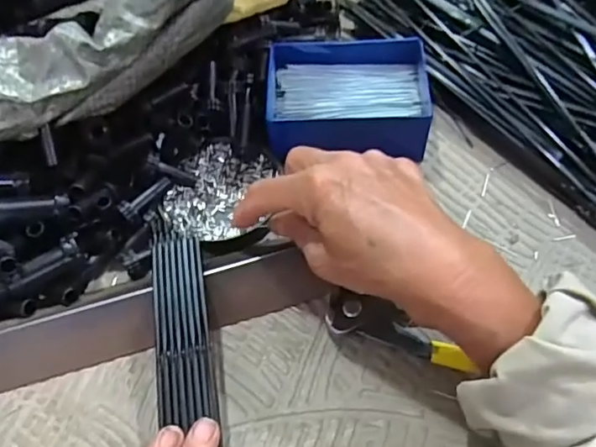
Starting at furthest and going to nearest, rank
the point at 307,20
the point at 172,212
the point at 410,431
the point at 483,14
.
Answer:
the point at 307,20, the point at 483,14, the point at 172,212, the point at 410,431

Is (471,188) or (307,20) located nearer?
(471,188)

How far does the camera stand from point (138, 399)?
30.5 centimetres

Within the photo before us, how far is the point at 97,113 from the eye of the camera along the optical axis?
350 millimetres

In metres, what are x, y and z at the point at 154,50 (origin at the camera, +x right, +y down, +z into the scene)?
(-0.088, -0.106, 0.331)

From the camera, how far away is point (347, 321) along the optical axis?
12.17 inches

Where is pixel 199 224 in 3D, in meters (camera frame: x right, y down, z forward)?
(-0.065, 0.001, 0.359)

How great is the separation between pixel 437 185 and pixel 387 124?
5.5cm

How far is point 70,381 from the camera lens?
0.314m

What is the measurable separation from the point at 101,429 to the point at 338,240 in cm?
17.1

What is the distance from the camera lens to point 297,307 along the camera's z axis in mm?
329

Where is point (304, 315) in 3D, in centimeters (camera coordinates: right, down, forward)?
(0.4, 5.5, 32.6)

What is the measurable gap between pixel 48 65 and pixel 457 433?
0.303m

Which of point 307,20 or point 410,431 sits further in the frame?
point 307,20

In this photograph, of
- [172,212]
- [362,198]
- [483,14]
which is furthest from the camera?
[483,14]

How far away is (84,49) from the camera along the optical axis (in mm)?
299

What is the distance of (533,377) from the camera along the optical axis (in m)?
0.210

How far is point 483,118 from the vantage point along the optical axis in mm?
387

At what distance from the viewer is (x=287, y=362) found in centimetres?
31.1

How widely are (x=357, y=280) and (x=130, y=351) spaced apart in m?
0.148

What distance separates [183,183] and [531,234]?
23.2 centimetres

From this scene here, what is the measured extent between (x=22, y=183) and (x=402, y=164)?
0.229 metres

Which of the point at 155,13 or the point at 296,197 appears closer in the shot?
the point at 296,197
